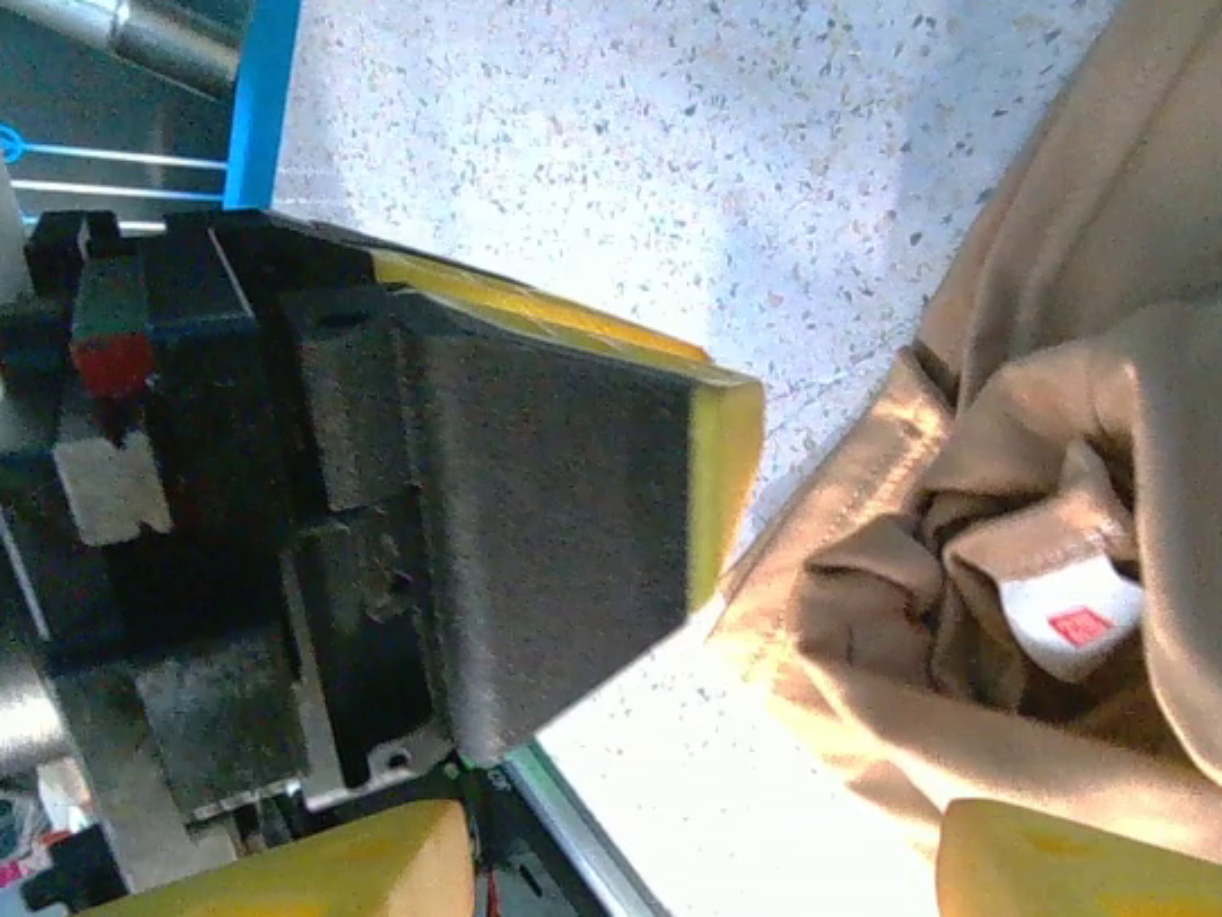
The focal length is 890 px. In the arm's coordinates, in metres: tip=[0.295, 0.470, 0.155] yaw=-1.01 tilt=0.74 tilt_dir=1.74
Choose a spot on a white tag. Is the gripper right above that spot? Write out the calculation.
White tag: at (1069, 610)
Spot straight below the gripper: (1009, 641)
Offset right in the image ≈ 0.012 m
Offset up in the image ≈ 0.009 m
Image right, in the arm's axes = (cos(yaw), sin(yaw)) = (cos(-1.01), sin(-1.01)) = (0.532, -0.847)
Image up, in the arm's axes = (-sin(yaw), cos(yaw)) = (0.847, 0.532)
Move = offset right × image right + offset up × image up = 0.012 × (0.532, -0.847) + 0.009 × (0.847, 0.532) = (0.014, -0.005) m
Target = tip + move = (0.295, 0.470) + (0.014, -0.005) = (0.309, 0.465) m
Distance to move = √(0.014² + (-0.005)²) = 0.015 m
Lined up (within 0.02 m)? 0.015 < 0.02, so yes
